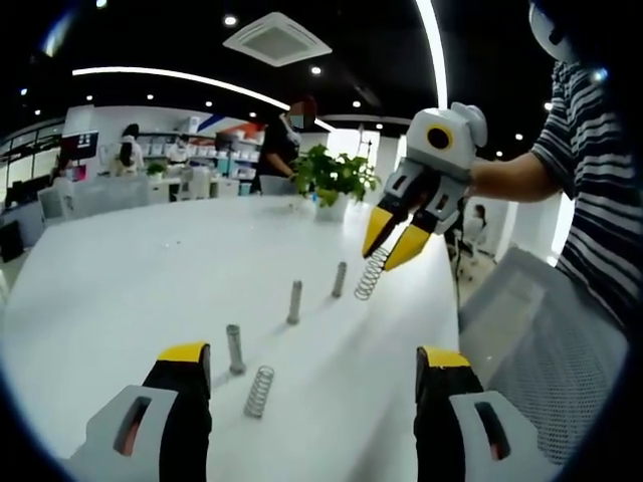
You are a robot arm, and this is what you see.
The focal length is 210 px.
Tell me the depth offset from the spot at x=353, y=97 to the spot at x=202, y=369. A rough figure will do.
-341 cm.

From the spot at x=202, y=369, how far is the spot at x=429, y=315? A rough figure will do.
34 cm.

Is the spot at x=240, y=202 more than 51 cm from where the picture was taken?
Yes.

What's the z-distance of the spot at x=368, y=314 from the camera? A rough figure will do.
30 cm.

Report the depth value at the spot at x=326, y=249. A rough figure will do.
54 cm.

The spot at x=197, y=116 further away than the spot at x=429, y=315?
Yes.

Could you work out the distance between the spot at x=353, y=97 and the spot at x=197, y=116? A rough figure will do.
353 cm.

